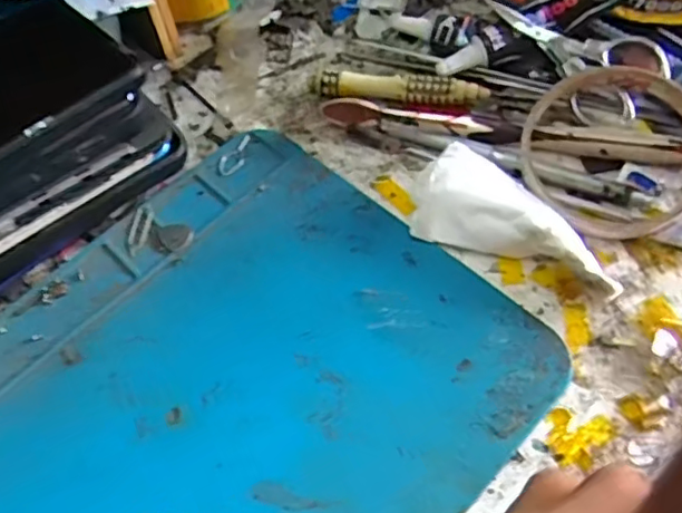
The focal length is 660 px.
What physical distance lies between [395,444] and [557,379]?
7.0 cm

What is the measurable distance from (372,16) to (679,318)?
0.231 m

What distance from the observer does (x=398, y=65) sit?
368mm

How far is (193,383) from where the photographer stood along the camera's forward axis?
0.887ft

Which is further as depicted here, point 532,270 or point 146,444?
point 532,270

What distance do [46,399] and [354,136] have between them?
18.9 centimetres

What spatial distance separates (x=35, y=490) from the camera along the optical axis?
9.82 inches

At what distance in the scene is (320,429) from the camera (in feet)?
0.847

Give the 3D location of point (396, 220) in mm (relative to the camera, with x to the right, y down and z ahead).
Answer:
(26, -17, 308)

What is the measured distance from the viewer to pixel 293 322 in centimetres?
28.2

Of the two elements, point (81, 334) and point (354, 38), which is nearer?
point (81, 334)

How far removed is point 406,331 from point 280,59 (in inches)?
7.20

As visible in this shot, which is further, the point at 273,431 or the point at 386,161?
the point at 386,161

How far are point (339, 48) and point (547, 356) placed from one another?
0.209 meters

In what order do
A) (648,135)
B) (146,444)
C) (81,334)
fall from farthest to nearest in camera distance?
(648,135), (81,334), (146,444)

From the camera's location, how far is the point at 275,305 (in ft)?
0.943

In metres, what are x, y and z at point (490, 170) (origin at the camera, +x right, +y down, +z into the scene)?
(0.067, -0.039, 0.295)

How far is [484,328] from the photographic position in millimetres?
276

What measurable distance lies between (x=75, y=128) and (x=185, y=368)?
0.108 metres

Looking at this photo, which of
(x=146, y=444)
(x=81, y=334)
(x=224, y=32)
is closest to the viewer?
(x=146, y=444)

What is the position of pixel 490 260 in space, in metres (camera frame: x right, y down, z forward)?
(0.067, 0.002, 0.294)

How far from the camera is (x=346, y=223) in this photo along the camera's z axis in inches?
12.21

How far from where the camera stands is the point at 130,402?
0.267 meters
